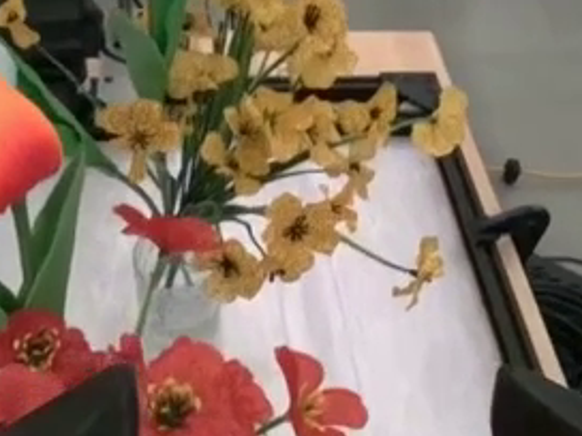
From this vantage point, how far off is point (484, 377), in cm?
=> 54.2 centimeters
Identify whichever of point (362, 274) and point (206, 227) lies farther from the camera.
=> point (362, 274)
Estimate the true distance between point (578, 112) and point (206, 227). (in cm)
=> 219.6 centimeters
